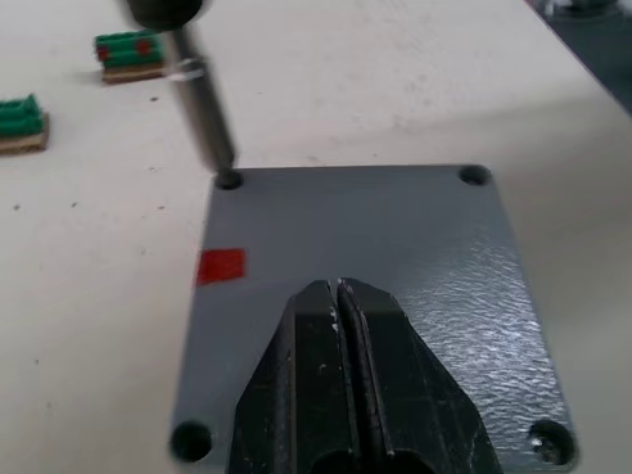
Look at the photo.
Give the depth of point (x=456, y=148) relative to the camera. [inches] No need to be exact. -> 9
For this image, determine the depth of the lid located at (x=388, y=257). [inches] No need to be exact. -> 5
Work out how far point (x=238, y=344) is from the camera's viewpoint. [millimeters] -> 100
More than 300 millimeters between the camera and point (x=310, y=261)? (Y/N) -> N
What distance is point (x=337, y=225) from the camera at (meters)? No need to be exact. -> 0.12
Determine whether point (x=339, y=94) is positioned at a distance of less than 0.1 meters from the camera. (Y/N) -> N
